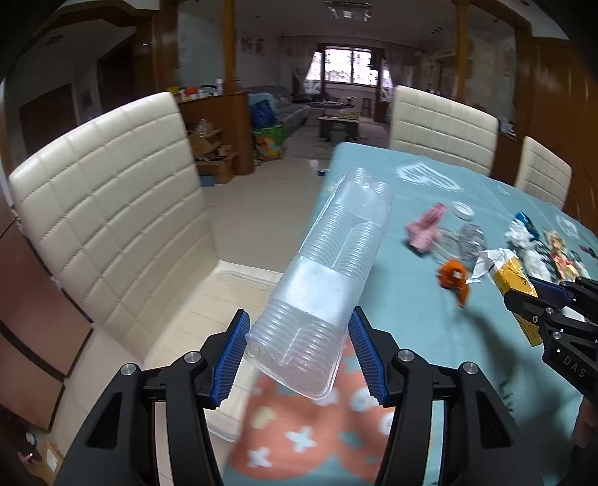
1. How far from the surface at 406,309 is the surface at 342,170 in millimetres? Digits only.
313
2. Check whether the camera can see a cream chair. (yes/no)
yes
3. closer one? the surface at 243,217 / the white lid
white lid
